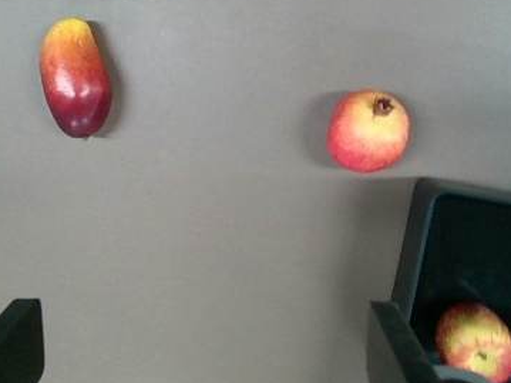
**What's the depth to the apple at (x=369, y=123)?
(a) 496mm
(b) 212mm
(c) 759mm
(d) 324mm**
(a) 496mm

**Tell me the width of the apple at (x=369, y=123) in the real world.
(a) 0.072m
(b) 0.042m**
(a) 0.072m

